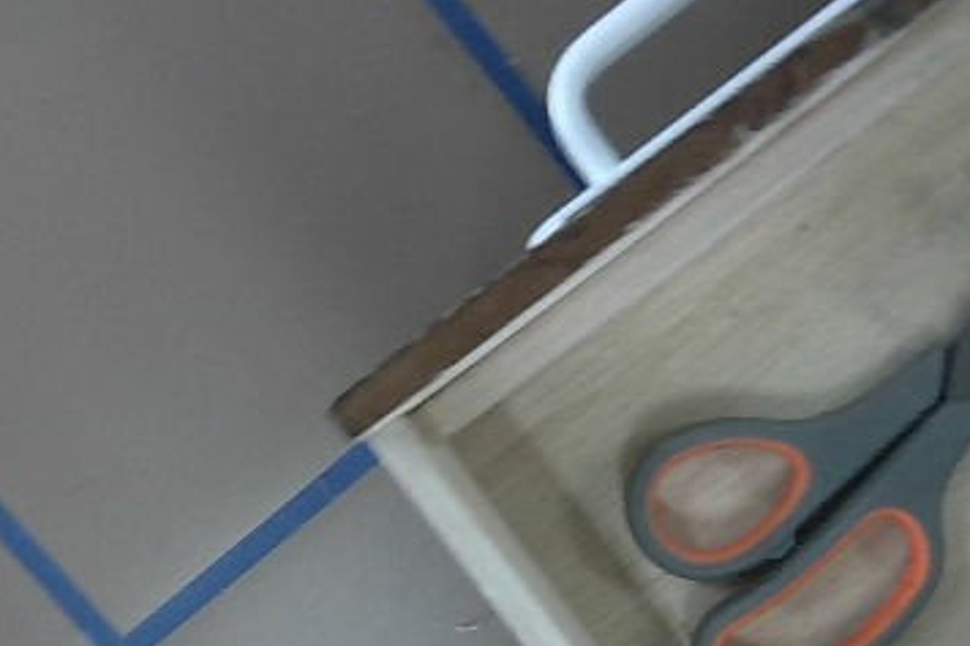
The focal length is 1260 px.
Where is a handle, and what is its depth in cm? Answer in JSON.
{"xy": [780, 641], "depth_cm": 32.0}
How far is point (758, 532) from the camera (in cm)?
31.7
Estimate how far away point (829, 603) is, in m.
0.32
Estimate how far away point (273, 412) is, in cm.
44.8
